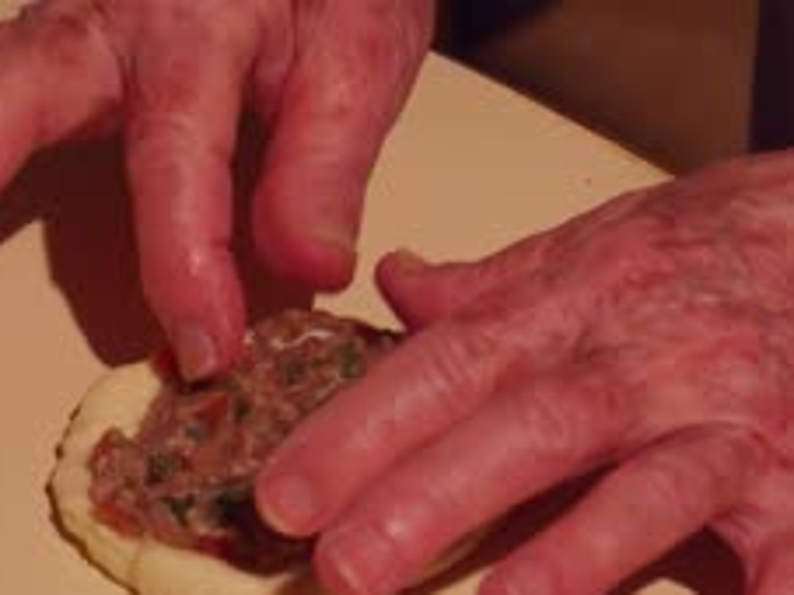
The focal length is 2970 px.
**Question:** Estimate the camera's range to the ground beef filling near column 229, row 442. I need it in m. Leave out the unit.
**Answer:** 0.653

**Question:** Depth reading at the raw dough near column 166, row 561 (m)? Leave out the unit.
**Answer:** 0.632

